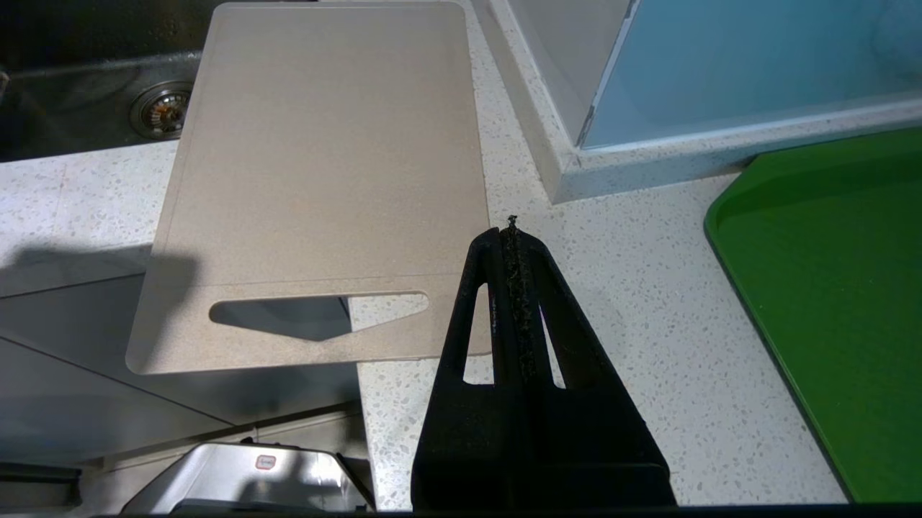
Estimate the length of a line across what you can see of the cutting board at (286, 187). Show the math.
Actual span ≈ 25.6 cm
Edge pixels: (168, 188), (484, 186)
Span in the image = √((484 − 168)² + (188 − 186)²) = 316 px
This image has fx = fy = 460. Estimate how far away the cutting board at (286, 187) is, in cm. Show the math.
Depth = focal length × actual span / span in the image = 460 × 25.6 / 316 = 37.3 cm
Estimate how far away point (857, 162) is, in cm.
39.7
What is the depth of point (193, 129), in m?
0.398
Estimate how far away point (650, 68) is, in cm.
29.2
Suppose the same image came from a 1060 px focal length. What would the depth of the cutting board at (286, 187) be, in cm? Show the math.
Depth = focal length × actual span / span in the image = 1060 × 25.6 / 316 = 85.9 cm
